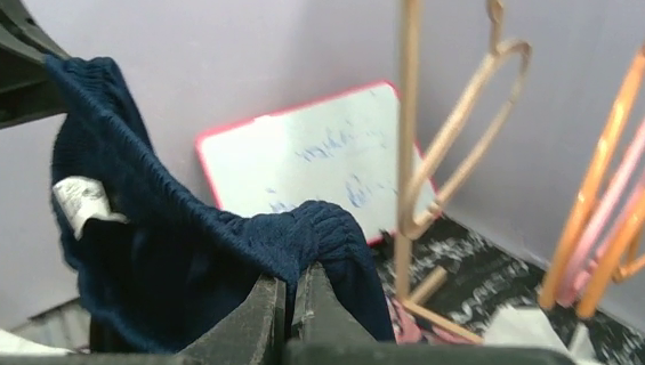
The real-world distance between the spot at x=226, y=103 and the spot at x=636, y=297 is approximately 30.3 inches.
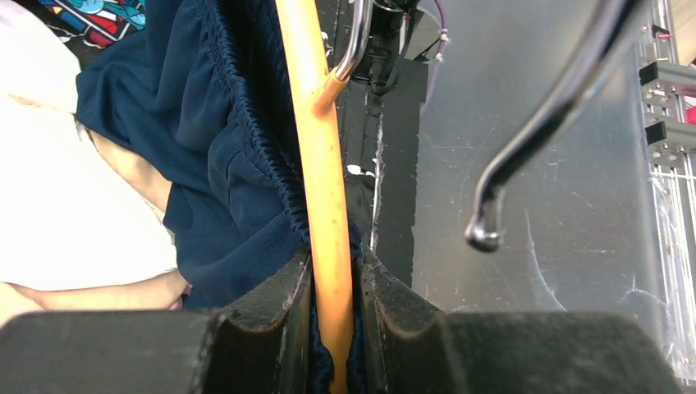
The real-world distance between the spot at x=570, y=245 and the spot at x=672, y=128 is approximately 10.4 inches.
